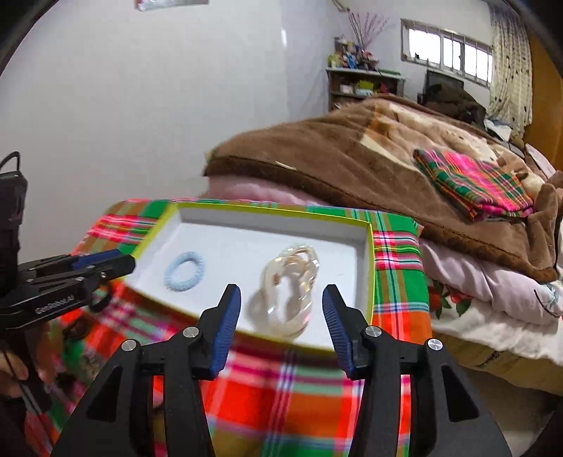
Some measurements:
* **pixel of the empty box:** Empty box not visible.
